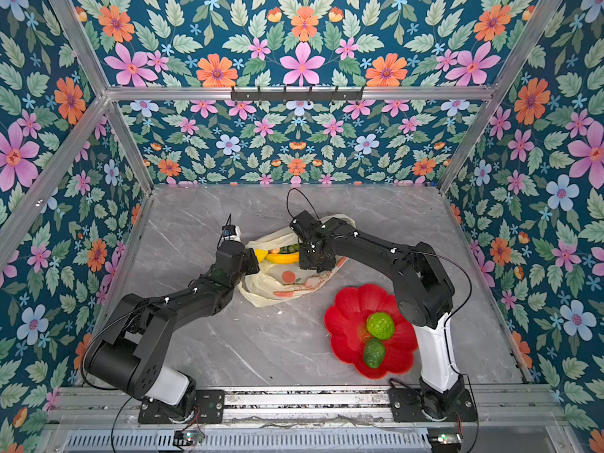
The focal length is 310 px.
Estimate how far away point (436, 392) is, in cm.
64.9
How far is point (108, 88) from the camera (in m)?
0.94
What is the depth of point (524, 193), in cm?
86.7
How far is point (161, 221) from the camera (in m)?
1.12
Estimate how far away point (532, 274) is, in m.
0.85
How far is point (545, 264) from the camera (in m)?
0.81
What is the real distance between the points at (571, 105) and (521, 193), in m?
0.25
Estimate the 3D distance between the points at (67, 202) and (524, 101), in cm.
128.7
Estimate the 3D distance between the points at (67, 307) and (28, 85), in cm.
55.2
